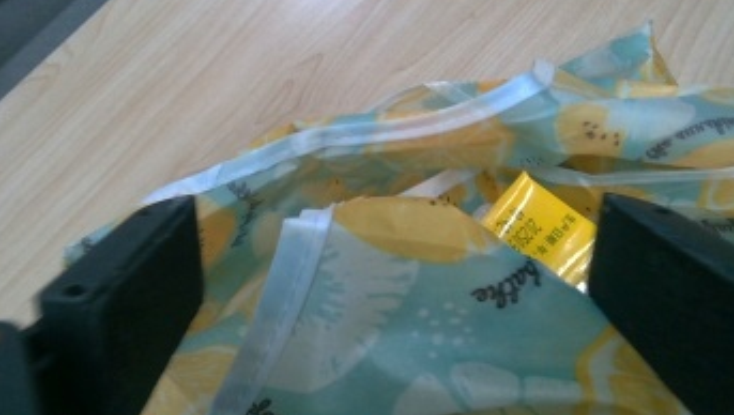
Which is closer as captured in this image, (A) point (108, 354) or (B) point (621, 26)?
(A) point (108, 354)

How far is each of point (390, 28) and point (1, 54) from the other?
1.44m

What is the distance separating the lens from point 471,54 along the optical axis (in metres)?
0.27

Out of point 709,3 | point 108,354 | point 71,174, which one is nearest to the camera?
point 108,354

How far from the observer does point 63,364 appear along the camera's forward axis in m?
0.06

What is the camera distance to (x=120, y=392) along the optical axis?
2.58 inches

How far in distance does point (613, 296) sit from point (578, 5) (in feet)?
0.76

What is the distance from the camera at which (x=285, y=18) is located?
30.2cm

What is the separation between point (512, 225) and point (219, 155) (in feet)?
0.66

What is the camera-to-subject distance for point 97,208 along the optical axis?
276mm

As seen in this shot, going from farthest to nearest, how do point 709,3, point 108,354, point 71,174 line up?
point 71,174, point 709,3, point 108,354

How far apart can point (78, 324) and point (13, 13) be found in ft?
5.51

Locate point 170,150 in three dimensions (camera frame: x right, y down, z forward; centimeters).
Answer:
(-12.3, -3.5, 28.1)

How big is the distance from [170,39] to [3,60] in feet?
4.23

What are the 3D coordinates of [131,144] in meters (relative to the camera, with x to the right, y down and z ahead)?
(-0.152, -0.041, 0.288)

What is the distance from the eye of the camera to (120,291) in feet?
0.21

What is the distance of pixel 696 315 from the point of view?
7.2 centimetres

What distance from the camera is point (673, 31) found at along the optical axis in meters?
0.25

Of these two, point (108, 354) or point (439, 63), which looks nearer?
point (108, 354)

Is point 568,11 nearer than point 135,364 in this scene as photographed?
No

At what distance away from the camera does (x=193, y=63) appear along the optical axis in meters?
0.30

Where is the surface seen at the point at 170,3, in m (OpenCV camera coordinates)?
(-0.146, -0.151, 0.328)

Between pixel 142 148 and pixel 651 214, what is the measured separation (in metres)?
0.28
